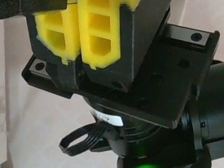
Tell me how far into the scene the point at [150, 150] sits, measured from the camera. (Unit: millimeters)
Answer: 246 mm.
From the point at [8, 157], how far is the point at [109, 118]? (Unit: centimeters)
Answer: 52.4 cm.
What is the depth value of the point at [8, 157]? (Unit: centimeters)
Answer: 65.4 cm.
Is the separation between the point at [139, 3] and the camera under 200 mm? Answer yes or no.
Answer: Yes.
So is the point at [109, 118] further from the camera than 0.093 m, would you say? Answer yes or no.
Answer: Yes.
